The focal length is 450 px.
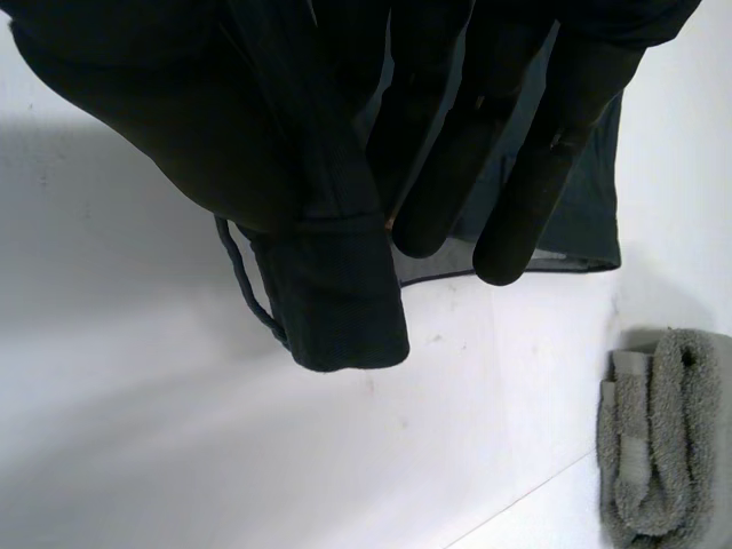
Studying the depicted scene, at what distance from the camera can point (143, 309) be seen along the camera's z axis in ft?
0.64

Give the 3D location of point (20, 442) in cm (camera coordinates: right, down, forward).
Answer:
(-13.2, 6.6, 17.3)

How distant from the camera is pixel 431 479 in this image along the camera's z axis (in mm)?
280

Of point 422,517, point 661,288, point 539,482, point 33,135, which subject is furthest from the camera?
point 661,288

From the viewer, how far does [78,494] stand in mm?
182

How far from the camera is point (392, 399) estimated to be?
266mm

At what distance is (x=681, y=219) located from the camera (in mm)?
468

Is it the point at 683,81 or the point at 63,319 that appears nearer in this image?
the point at 63,319

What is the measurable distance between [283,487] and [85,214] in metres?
0.16

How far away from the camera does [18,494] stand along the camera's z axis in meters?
0.17

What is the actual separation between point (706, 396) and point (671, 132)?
11.04 inches

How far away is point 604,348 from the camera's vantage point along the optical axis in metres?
0.38

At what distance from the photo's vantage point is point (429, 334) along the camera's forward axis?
0.28m

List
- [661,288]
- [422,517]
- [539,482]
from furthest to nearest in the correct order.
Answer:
[661,288], [539,482], [422,517]

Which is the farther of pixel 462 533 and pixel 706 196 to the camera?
pixel 706 196

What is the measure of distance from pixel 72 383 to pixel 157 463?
51 millimetres

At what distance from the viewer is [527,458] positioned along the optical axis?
1.076 feet

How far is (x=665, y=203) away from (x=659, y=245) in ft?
0.15

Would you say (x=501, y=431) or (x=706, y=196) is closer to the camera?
(x=501, y=431)

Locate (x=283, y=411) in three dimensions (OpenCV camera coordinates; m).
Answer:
(-0.040, 0.071, 0.229)

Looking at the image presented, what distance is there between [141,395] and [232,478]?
0.198 ft

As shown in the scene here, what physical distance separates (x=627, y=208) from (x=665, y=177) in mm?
85

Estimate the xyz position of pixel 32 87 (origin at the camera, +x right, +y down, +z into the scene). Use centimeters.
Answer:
(-13.0, -7.3, 17.7)
